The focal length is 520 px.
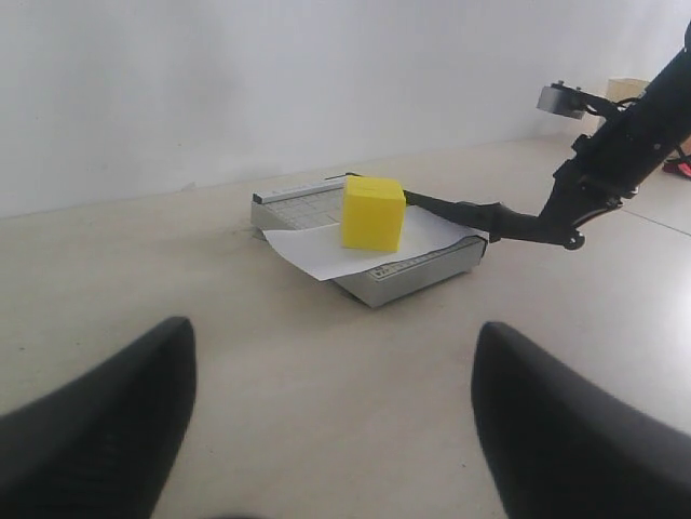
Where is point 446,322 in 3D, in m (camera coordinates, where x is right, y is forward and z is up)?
(0.107, 0.512, -0.085)

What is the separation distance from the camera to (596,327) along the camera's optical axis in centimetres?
53.3

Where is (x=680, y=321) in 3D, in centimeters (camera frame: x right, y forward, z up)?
(36.5, 56.1, -9.1)

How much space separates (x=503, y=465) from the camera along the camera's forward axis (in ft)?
0.341

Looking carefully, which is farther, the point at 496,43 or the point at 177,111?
the point at 496,43

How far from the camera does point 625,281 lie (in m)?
0.631

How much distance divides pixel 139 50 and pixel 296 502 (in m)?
0.524

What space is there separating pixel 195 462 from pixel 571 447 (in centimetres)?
31.5

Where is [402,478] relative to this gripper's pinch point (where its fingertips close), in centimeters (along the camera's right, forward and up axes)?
(4.3, 22.5, -13.2)

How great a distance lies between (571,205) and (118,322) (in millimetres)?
441

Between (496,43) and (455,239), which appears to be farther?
(496,43)

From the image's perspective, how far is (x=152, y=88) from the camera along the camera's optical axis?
2.121 ft

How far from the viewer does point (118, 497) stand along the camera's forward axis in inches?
3.19

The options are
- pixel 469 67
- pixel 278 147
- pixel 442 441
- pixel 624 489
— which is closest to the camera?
pixel 624 489

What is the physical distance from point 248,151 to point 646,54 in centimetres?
121.3

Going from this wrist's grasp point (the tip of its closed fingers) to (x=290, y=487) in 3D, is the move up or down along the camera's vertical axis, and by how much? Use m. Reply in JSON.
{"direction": "down", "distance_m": 0.130}

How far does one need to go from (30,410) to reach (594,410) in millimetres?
83

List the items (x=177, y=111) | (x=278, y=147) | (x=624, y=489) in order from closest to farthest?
(x=624, y=489)
(x=177, y=111)
(x=278, y=147)

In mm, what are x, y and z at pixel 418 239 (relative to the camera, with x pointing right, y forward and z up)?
(91, 590, -4)

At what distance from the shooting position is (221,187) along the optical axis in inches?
29.94

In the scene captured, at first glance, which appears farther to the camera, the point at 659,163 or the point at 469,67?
the point at 469,67

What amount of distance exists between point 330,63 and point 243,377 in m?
0.535

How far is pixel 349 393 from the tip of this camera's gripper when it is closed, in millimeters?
305

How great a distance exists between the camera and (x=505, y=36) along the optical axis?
101.8 cm

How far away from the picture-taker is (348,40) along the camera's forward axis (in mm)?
791

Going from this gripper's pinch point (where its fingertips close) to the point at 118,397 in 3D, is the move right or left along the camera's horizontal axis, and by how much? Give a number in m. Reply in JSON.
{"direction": "left", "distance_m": 0.033}

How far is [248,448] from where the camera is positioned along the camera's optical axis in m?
0.356
